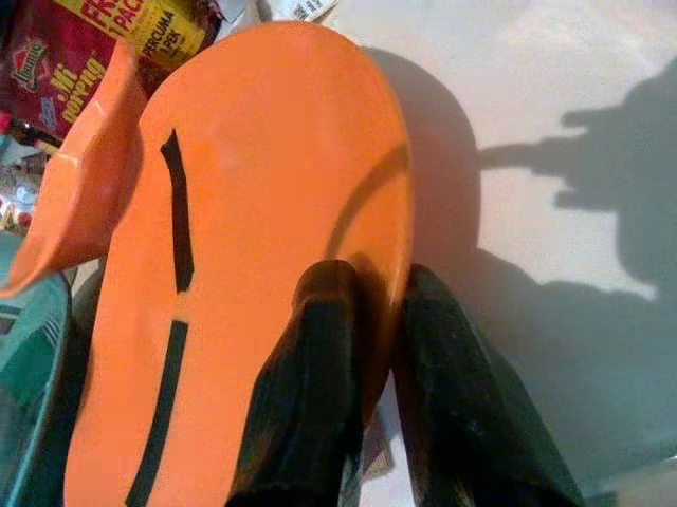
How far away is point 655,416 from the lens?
0.07 m

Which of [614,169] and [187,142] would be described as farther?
[187,142]

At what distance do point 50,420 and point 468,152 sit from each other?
0.23m

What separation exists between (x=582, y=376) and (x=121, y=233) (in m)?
0.23

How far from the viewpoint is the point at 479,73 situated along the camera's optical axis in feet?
0.40

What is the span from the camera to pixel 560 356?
87 mm

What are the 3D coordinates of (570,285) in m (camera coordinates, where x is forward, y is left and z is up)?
(0.091, -0.050, -0.008)

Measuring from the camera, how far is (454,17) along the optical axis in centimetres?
13.4

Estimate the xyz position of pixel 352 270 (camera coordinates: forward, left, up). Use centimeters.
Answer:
(8.8, -0.3, -0.5)

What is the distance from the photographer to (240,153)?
0.17 meters

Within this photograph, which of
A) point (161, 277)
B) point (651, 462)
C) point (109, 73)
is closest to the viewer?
point (651, 462)

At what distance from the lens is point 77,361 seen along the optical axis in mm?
232

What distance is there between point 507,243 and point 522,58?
0.170ft

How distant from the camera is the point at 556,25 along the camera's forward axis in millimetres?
110

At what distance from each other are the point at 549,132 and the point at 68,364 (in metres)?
0.25

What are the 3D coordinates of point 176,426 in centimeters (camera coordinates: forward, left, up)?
(15.1, 5.7, -6.3)

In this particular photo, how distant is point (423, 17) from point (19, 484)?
26.1cm

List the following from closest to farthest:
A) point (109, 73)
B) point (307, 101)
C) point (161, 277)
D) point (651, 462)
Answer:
point (651, 462)
point (307, 101)
point (161, 277)
point (109, 73)

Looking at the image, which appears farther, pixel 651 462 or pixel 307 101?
pixel 307 101

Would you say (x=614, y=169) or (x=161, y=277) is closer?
(x=614, y=169)

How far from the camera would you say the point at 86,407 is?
0.21 metres

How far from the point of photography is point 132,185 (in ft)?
0.78

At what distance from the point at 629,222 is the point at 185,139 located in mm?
190
